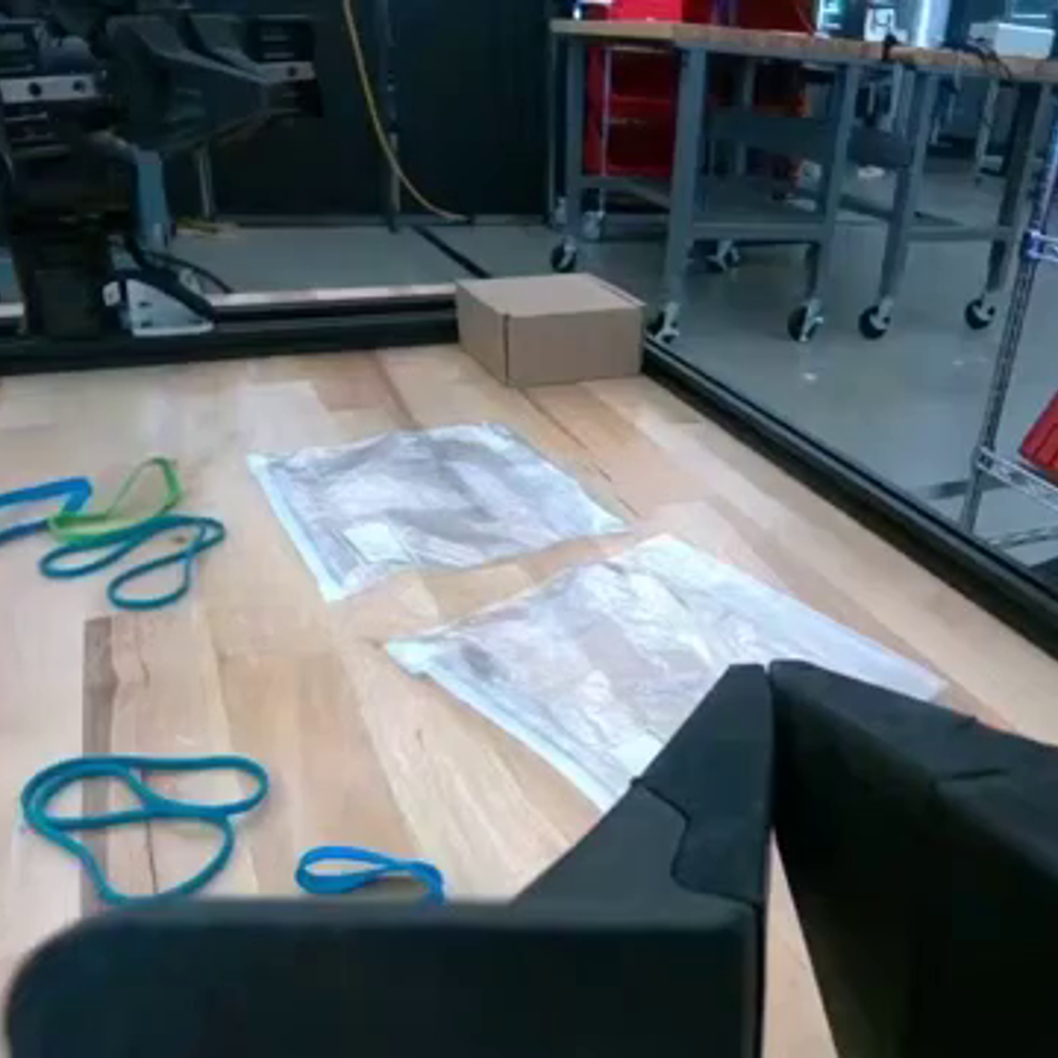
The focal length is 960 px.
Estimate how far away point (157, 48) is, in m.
0.46
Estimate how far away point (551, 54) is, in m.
3.61
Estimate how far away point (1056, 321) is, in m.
3.81
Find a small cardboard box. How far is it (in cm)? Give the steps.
Position in the image: (548, 324)
Edges: (461, 335), (643, 323)
Apparent size = √((643 − 461)² + (335 − 323)²) = 182 px
Physical size ≈ 13.5 cm
Depth = focal length × physical size ÷ apparent size = 960 × 13.5 ÷ 182 = 71.2 cm
